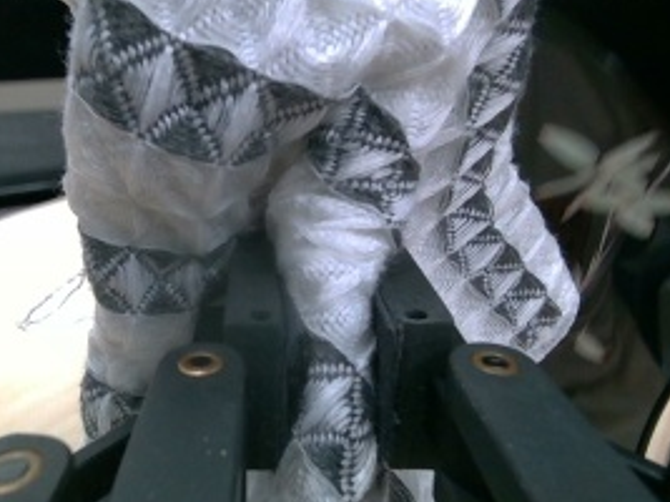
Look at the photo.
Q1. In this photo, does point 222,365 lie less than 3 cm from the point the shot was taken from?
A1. no

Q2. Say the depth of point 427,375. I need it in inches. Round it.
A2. Estimated at 3 in.

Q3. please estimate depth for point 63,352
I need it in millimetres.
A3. Somewhere near 338 mm.

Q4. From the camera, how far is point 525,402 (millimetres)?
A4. Around 67 mm.

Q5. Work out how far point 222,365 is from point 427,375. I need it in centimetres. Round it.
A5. My estimate is 3 cm.

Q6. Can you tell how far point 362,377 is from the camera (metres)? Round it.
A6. That's 0.08 m.

